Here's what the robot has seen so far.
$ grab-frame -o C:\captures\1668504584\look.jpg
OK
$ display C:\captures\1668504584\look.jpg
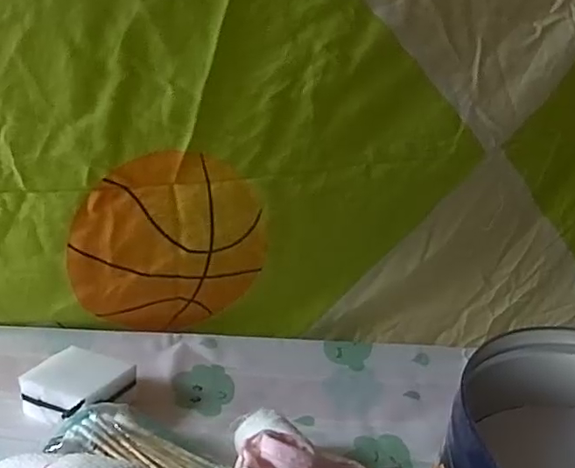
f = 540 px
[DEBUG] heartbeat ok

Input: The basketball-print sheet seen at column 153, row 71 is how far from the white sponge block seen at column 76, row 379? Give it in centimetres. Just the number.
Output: 21
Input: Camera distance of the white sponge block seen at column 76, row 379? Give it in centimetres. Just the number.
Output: 29
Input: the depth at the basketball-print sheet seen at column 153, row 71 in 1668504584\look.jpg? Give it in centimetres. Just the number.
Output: 34
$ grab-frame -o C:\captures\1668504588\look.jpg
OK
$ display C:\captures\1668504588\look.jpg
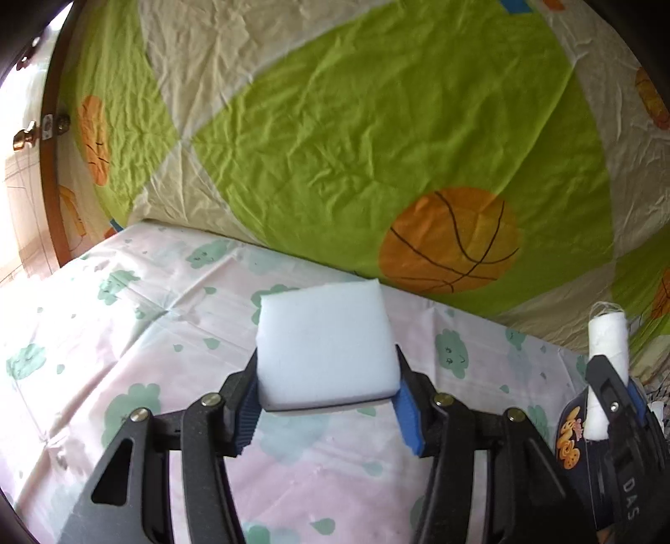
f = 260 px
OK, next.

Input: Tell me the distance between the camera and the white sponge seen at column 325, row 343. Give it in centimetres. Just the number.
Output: 10
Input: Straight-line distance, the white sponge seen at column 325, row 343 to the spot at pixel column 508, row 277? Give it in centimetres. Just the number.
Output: 26
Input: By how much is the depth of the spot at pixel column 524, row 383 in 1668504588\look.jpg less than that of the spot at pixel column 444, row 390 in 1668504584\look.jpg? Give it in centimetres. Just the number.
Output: 16
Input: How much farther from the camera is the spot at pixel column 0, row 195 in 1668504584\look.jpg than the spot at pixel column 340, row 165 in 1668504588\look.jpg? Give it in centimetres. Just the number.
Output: 13
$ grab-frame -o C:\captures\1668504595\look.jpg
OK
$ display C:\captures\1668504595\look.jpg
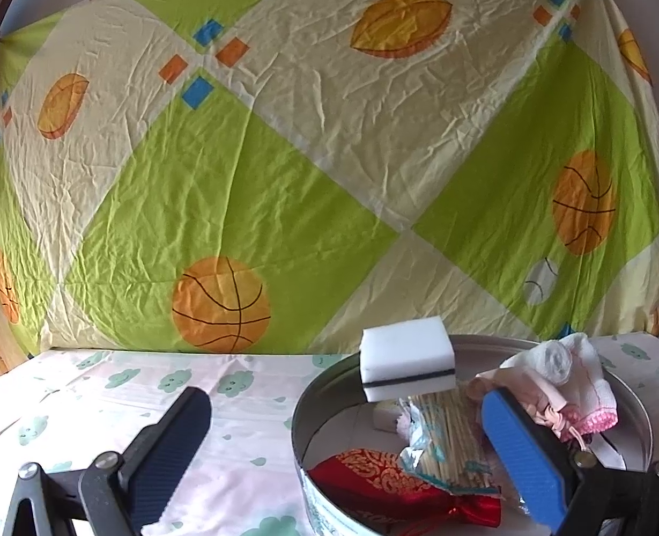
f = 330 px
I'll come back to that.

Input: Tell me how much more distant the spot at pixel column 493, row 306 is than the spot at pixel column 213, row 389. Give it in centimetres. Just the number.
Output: 6
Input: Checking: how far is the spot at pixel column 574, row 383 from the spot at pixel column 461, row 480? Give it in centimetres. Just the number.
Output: 13
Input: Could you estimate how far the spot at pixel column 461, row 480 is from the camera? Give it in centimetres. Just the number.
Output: 15
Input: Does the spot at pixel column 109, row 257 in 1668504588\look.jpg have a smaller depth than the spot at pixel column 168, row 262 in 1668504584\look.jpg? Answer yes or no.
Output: yes
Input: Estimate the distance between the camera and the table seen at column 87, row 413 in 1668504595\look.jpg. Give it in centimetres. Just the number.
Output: 29
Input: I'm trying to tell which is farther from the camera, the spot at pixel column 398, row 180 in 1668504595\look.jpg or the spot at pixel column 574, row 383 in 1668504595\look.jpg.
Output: spot at pixel column 398, row 180 in 1668504595\look.jpg
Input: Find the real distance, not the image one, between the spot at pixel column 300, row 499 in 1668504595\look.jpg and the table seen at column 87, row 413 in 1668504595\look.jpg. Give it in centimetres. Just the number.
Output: 29
